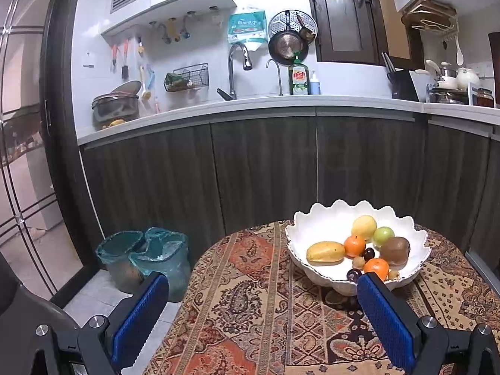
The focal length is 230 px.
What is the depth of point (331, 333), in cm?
28.3
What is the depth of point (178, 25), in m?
1.07
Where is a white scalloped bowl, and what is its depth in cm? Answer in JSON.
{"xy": [318, 223], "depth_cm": 50.5}
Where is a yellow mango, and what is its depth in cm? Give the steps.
Position in the image: (325, 251)
Endpoints: (306, 252), (345, 252)
Span in pixels = 345 - 306 = 39 px
Actual span ≈ 7.4 cm
Distance = focal length × actual span / span in pixels = 230 × 7.4 / 39 = 43.6 cm
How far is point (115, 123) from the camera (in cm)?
90.5
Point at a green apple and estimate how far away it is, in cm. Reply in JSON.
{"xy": [383, 234], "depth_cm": 42.1}
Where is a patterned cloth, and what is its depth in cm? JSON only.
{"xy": [250, 327], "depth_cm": 30.2}
